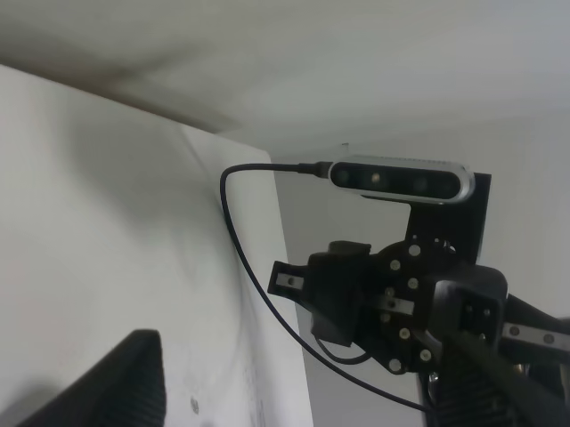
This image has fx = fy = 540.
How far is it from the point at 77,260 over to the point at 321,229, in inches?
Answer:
22 in.
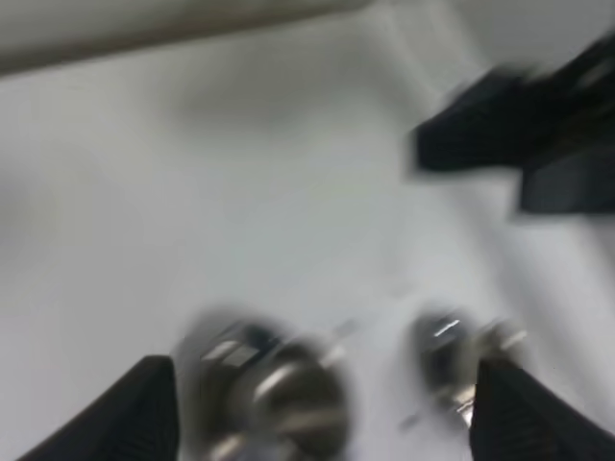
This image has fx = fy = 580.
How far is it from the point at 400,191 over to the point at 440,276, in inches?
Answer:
3 in.
